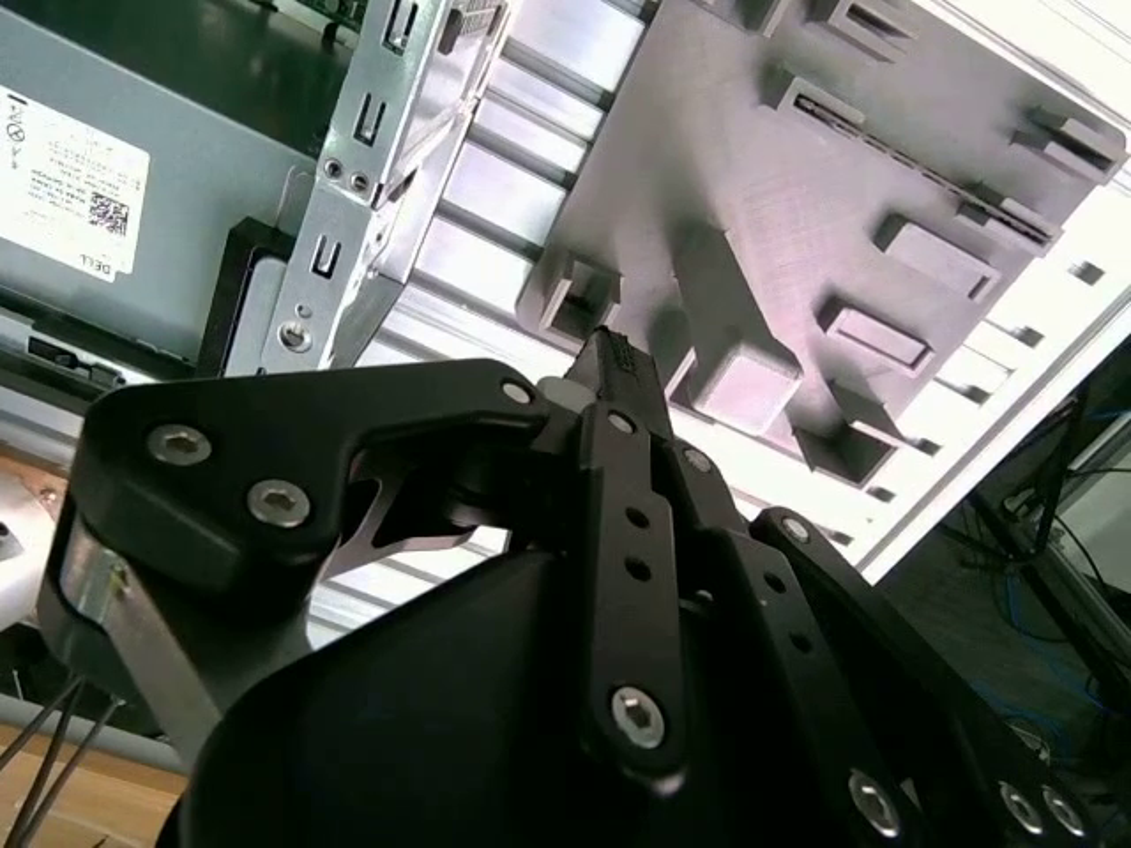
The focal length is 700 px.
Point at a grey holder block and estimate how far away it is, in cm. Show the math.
Location: (925, 251)
Edges: (882, 229), (990, 287)
Size in the image = √((990 - 882)² + (287 - 229)²) = 123 px
Physical size ≈ 6.1 cm
Depth = focal length · physical size / size in the image = 700 · 6.1 / 123 = 34.7 cm
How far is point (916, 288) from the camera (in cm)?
35.0
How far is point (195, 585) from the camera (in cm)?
7.3
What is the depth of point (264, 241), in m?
0.185
